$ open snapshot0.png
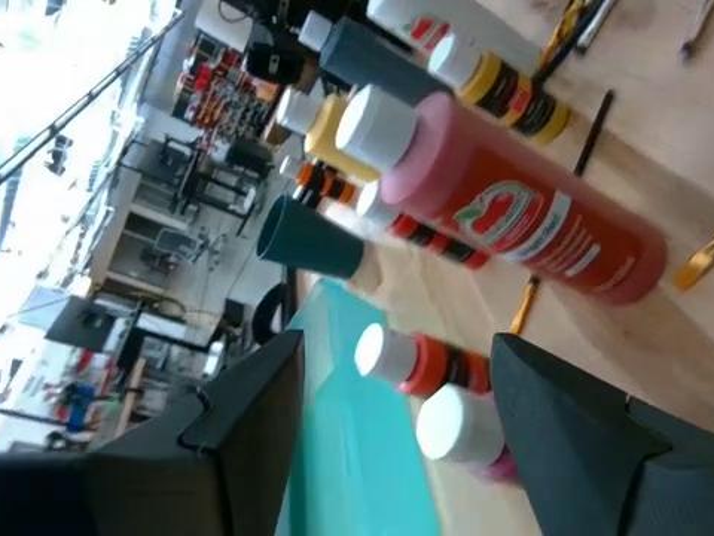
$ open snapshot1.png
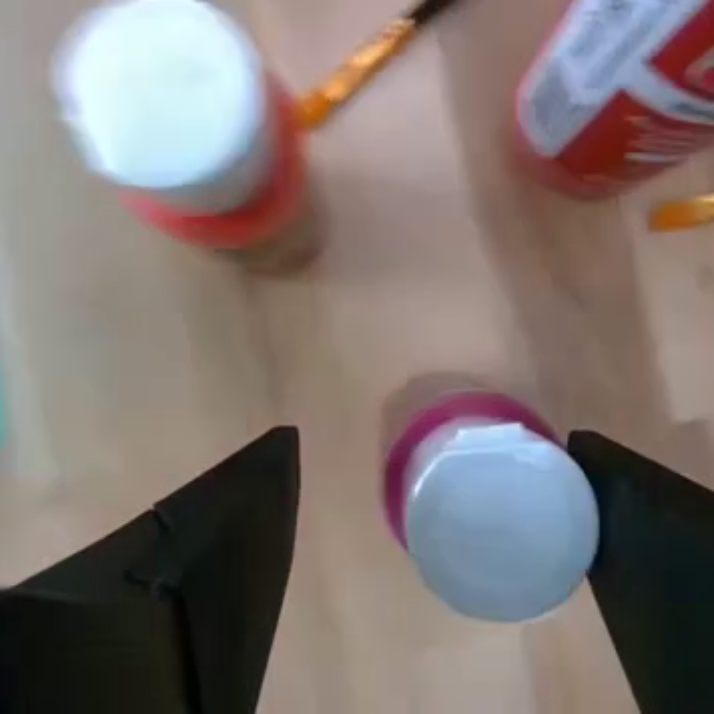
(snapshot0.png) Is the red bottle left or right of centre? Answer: right
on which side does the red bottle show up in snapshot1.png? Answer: right
